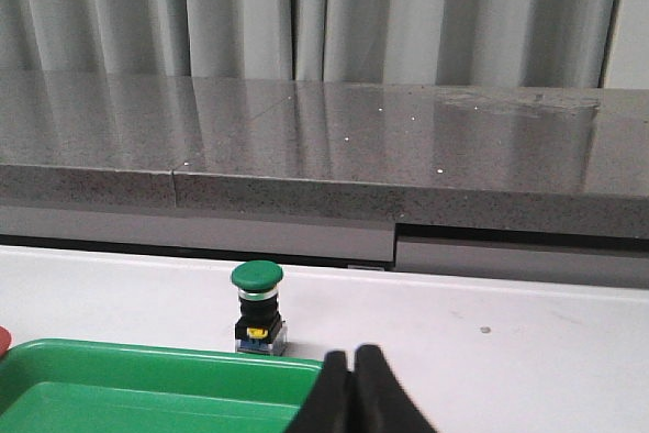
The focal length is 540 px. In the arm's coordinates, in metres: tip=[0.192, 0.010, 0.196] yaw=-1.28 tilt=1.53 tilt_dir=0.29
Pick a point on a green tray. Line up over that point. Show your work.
Green tray: at (111, 429)
Spot straight below the gripper: below the image
Error right in the image ~ -0.158 m
Error up in the image ~ 0.184 m
Image right, in the arm's axes = (cos(yaw), sin(yaw)) = (cos(-1.28), sin(-1.28)) = (0.287, -0.958)
Image up, in the arm's axes = (-sin(yaw), cos(yaw)) = (0.958, 0.287)
Move = error right * image right + error up * image up = -0.158 * (0.287, -0.958) + 0.184 * (0.958, 0.287) = (0.131, 0.204) m
Goal = tip + move = (0.192, 0.010) + (0.131, 0.204) = (0.323, 0.214) m
Distance to move = sqrt(0.131**2 + 0.204**2) = 0.242 m
Already lined up (within 0.02 m)? 0.242 >= 0.02, so no
